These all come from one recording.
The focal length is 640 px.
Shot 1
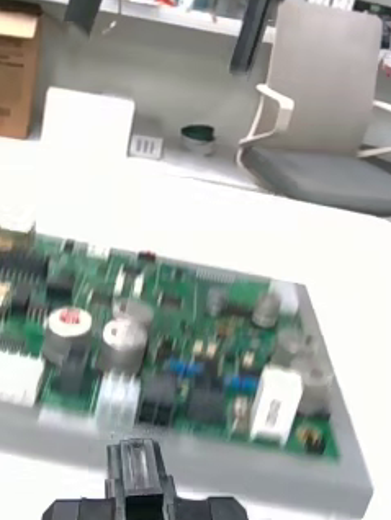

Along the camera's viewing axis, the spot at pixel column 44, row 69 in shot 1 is 280.5 cm out.
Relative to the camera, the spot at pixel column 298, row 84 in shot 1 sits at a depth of 220.8 cm.
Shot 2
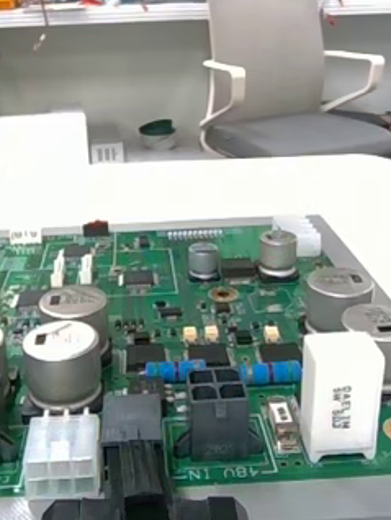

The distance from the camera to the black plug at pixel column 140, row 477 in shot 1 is 11.4 cm.
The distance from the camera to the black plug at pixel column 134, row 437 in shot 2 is 12.9 cm.
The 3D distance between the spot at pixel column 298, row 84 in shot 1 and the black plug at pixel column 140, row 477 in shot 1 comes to 222.2 cm.
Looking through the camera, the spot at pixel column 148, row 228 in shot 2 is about 26.4 cm away.
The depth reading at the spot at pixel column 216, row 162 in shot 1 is 289.0 cm.
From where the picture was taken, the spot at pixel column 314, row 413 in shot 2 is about 13.4 cm away.
